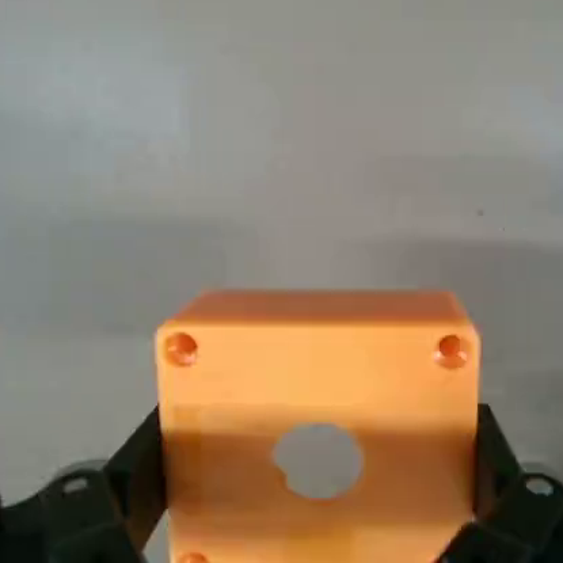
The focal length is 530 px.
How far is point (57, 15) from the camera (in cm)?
30.8
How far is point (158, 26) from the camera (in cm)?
31.0
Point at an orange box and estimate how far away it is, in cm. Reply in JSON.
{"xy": [254, 365], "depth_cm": 12.3}
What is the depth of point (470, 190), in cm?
33.1
